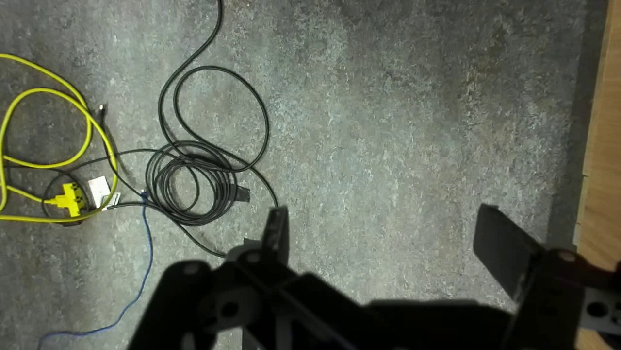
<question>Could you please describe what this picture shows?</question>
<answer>A black robotic gripper is seen above a mottled grey floor, with yellow, black and blue cables lying on the left and a wooden surface along the right edge.</answer>
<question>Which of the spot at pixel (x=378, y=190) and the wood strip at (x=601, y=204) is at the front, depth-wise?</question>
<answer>the wood strip at (x=601, y=204)</answer>
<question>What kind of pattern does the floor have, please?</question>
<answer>A mottled, speckled pattern</answer>
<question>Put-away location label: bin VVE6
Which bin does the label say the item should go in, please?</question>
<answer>VVE6</answer>
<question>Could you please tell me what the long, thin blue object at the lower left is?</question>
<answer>A blue cable</answer>
